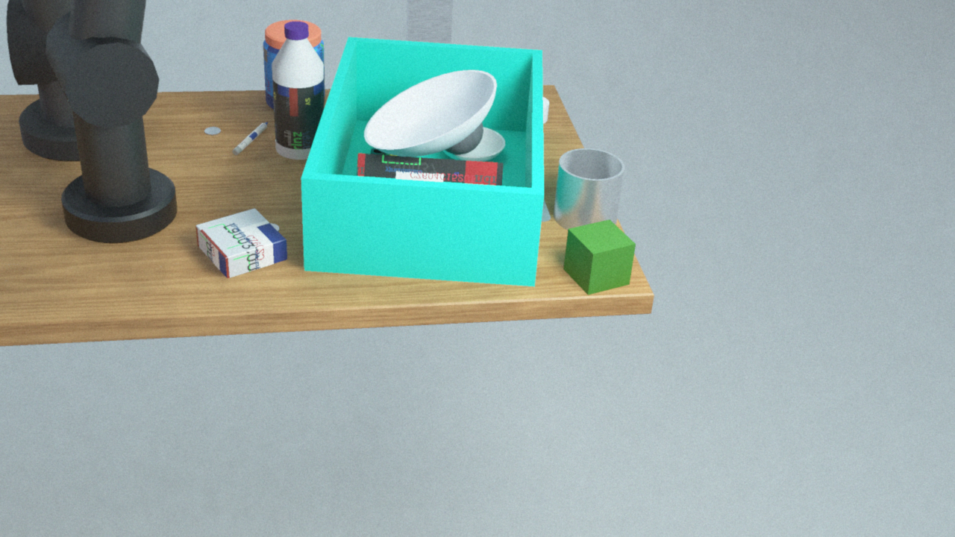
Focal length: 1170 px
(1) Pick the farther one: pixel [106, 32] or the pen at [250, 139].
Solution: pen at [250, 139]
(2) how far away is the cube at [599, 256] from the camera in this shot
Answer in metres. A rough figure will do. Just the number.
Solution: 1.3
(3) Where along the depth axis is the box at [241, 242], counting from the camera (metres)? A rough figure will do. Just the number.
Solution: 1.3
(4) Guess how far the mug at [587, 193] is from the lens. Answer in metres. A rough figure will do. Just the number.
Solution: 1.4
